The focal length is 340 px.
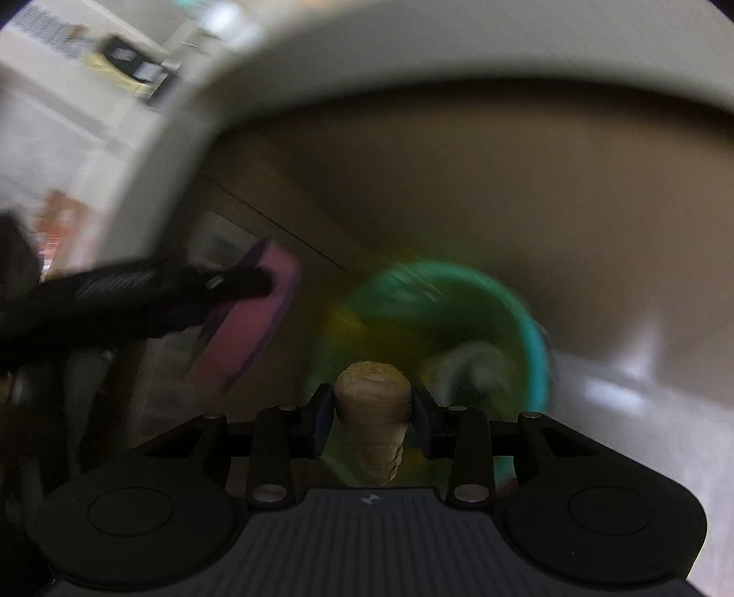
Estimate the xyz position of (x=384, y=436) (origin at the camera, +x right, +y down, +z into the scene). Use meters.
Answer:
(0.005, 0.048, 0.126)

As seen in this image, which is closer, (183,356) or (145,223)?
(145,223)

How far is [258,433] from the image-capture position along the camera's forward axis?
0.08m

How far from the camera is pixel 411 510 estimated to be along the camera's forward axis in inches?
2.12

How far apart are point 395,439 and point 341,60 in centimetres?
19.4

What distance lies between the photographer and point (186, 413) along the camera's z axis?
35.6 cm

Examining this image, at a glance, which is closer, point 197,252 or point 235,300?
point 235,300

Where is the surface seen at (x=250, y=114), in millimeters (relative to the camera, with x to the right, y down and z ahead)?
(-102, -167, 242)

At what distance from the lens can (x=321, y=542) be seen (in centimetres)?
4.5

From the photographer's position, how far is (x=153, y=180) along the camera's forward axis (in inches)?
9.88

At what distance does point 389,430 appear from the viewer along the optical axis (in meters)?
0.13

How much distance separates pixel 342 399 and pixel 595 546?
0.10 m

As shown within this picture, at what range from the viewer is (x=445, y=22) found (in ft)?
0.35

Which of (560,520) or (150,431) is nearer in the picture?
(560,520)

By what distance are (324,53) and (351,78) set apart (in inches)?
0.95

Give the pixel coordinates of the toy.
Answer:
[243,331]

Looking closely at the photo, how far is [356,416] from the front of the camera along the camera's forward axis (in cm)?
12.6

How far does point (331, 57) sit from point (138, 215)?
21.9cm
